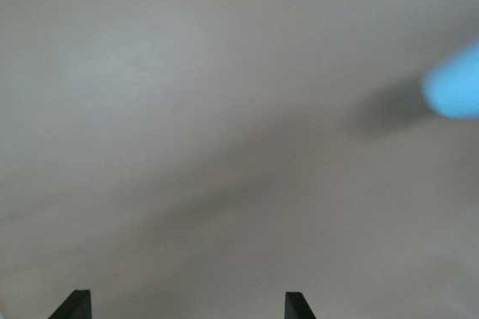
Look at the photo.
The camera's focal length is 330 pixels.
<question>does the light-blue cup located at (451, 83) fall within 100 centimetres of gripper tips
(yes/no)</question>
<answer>yes</answer>
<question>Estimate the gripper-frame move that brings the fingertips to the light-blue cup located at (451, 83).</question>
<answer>right: 30.4 centimetres / up: 15.0 centimetres / forward: 24.7 centimetres</answer>
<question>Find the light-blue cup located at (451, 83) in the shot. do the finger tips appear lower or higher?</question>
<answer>lower</answer>
